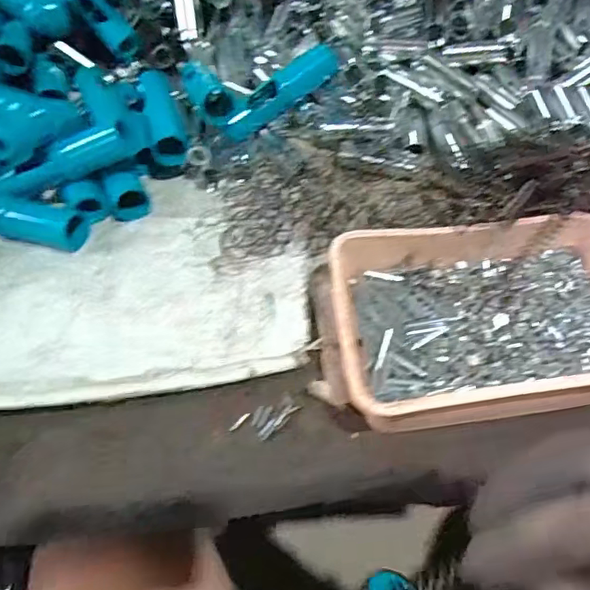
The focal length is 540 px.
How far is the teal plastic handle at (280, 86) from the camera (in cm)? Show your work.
Edges: (224, 133), (336, 53)
Actual span ≈ 12.5 cm
Span in the image = sqrt((336 - 224)^2 + (133 - 53)^2) = 138 px
Depth = focal length * actual span / span in the image = 540 * 12.5 / 138 = 48.9 cm
